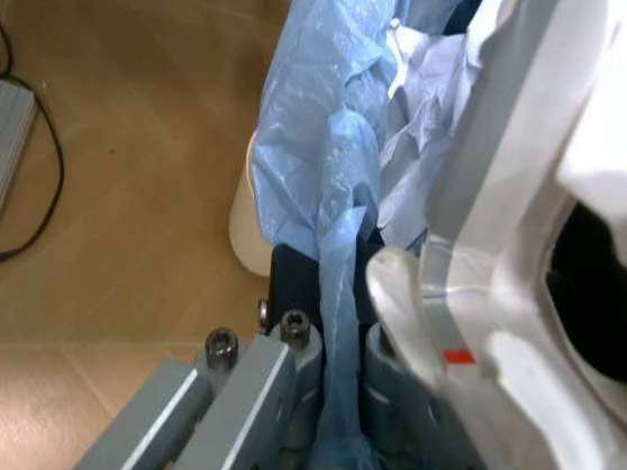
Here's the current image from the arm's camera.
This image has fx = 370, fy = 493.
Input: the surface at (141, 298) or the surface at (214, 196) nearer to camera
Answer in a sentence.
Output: The surface at (141, 298) is closer to the camera.
